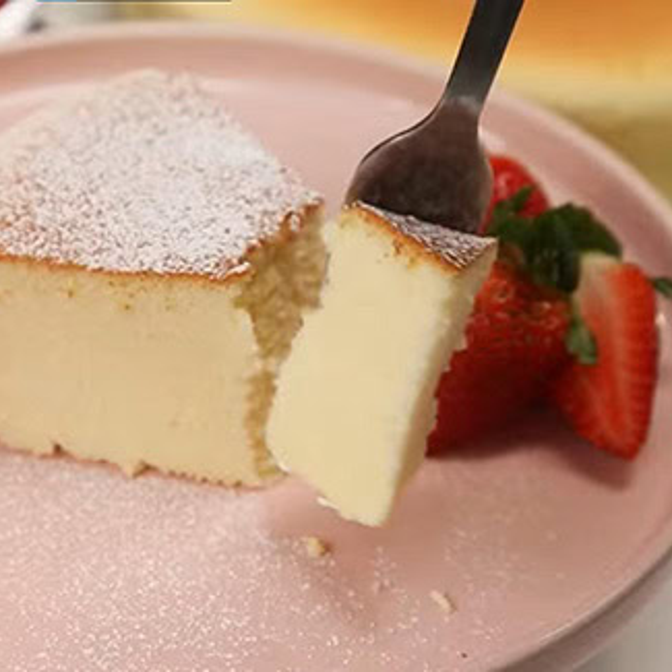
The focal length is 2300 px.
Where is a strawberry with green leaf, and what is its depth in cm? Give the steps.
Position in the image: (555, 331)
Opposite edges: (507, 422), (582, 207)
Size in pixels = √((582 - 507)² + (422 - 207)²) = 228 px
Physical size ≈ 4.8 cm
Depth = focal length × physical size / size in pixels = 2300 × 4.8 / 228 = 48.4 cm
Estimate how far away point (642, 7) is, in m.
0.572
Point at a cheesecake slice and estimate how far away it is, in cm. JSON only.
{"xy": [102, 286], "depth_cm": 46.4}
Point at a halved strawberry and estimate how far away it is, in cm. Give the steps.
Position in the image: (613, 356)
Opposite edges: (608, 451), (615, 259)
Size in pixels = √((615 - 608)² + (451 - 259)²) = 192 px
Physical size ≈ 4.0 cm
Depth = focal length × physical size / size in pixels = 2300 × 4.0 / 192 = 47.9 cm
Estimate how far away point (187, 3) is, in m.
0.598
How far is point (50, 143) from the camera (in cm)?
50.1
